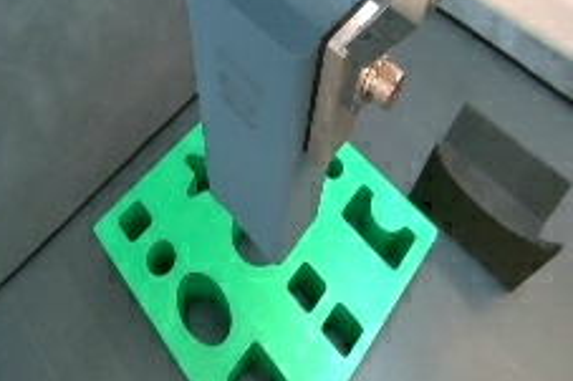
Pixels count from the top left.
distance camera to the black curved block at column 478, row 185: 43.6 cm
